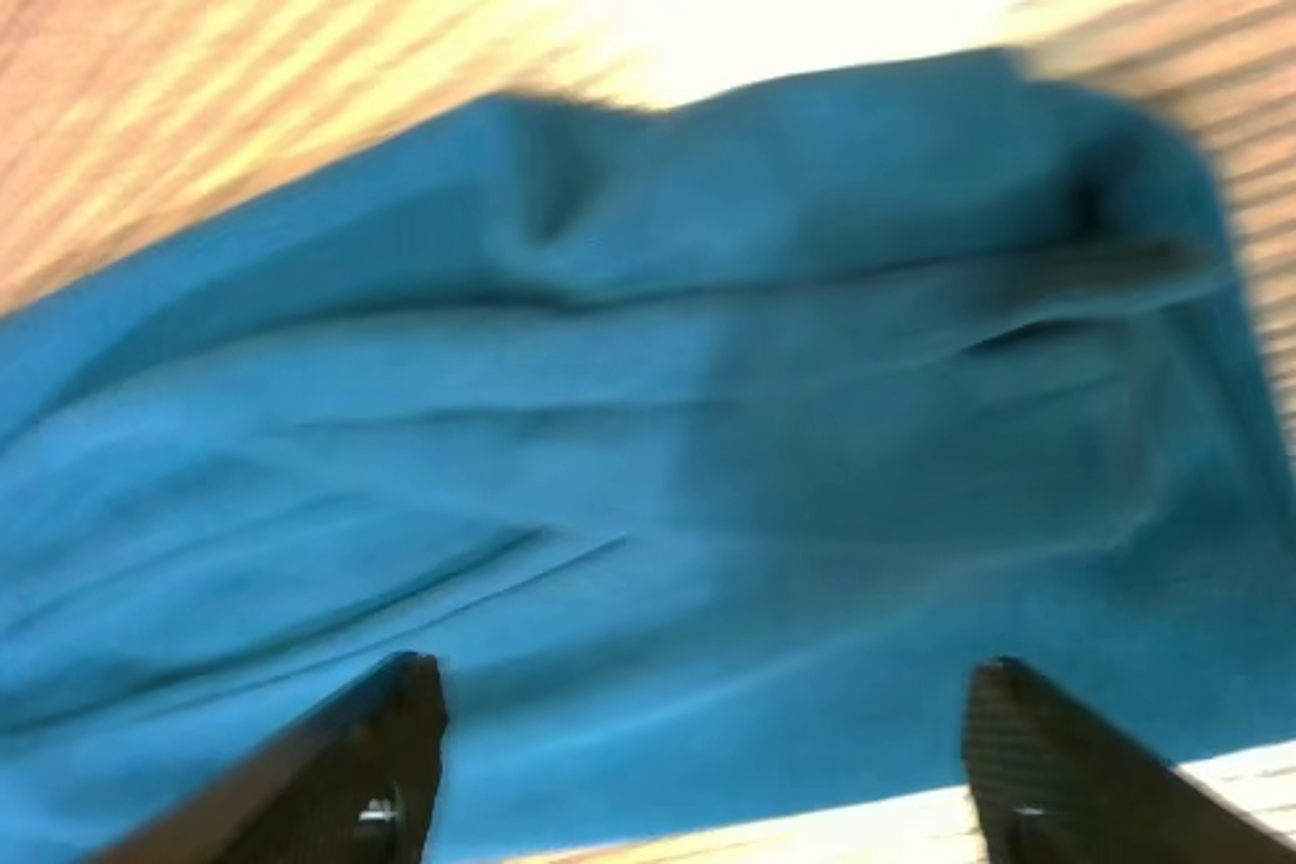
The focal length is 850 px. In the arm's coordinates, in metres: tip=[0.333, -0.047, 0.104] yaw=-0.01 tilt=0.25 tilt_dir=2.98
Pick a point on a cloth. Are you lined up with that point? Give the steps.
Cloth: pixel (718, 409)
Going straight down, the gripper lands at: (813, 392)
Gap right in the picture ≈ -0.020 m
Gap up in the picture ≈ -0.005 m
Picture right, in the arm's axes = (cos(yaw), sin(yaw)) = (cos(-0.01), sin(-0.01)) = (1.000, -0.010)
Picture up, in the arm's axes = (-sin(yaw), cos(yaw)) = (0.010, 1.000)
Move = gap right × picture right + gap up × picture up = -0.020 × (1.000, -0.010) + (-0.005) × (0.010, 1.000) = (-0.020, -0.005) m
Goal = tip + move = (0.333, -0.047) + (-0.020, -0.005) = (0.313, -0.052) m
Distance to move = √((-0.020)² + (-0.005)²) = 0.021 m
Lined up (within 0.02 m)? 0.021 ≥ 0.02, so no
